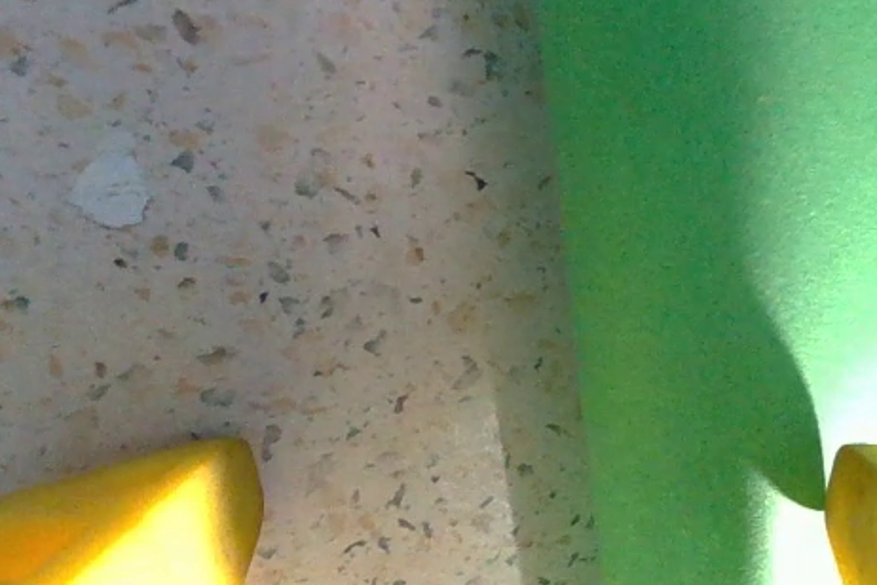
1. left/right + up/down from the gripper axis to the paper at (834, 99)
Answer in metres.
right: 0.036 metres, up: 0.044 metres
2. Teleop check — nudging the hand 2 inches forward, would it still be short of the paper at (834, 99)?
no
